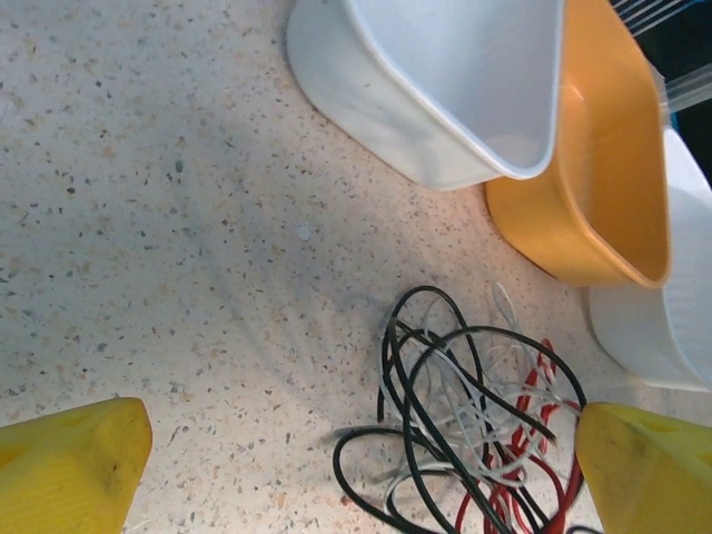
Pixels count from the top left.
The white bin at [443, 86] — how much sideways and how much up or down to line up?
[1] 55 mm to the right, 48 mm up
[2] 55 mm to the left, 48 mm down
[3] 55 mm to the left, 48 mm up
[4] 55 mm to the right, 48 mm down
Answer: [1] 55 mm to the right, 48 mm up
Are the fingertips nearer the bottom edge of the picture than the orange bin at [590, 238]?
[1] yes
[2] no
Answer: [1] yes
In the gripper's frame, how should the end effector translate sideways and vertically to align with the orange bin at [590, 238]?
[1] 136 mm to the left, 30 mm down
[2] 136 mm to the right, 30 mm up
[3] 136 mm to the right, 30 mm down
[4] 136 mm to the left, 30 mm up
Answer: [3] 136 mm to the right, 30 mm down
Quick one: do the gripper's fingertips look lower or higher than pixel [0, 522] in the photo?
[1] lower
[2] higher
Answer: [2] higher
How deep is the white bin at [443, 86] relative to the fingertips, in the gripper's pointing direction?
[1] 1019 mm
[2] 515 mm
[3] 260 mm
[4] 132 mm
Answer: [3] 260 mm
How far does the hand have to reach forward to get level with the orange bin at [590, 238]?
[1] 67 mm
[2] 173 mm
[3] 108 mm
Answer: [2] 173 mm
